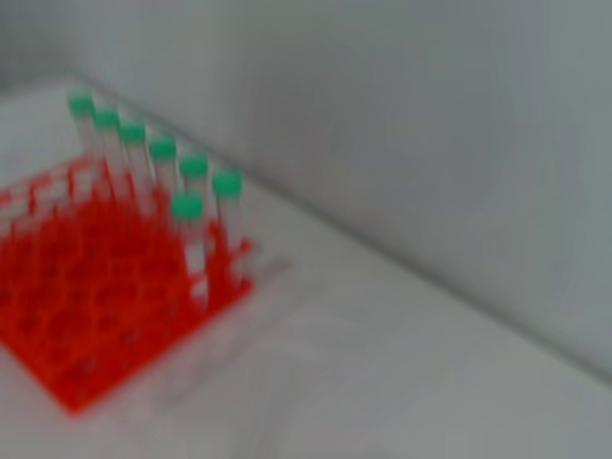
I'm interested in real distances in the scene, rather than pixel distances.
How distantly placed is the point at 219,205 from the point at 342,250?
0.144 m

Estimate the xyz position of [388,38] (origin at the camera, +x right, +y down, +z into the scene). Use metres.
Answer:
(0.056, -0.141, 0.428)

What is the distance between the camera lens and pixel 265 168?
59.9cm

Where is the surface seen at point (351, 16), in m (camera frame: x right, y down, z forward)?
(0.029, -0.162, 0.440)

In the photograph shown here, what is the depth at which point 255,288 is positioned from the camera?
49.2 centimetres

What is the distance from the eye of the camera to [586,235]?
39.9cm

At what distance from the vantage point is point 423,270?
515 millimetres

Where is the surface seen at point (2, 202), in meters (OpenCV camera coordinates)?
(-0.262, -0.024, 0.495)

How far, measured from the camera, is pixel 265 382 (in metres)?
0.420

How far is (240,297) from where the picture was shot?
0.482 metres

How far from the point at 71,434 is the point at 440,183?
32.0cm

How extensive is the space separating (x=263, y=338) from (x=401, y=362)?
4.22 inches

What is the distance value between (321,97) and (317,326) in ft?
0.641

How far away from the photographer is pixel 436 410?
1.340ft

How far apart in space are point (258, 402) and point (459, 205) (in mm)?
214

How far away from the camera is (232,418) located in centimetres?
39.6

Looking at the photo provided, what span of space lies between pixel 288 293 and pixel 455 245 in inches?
5.70

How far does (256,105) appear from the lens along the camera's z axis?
561 mm
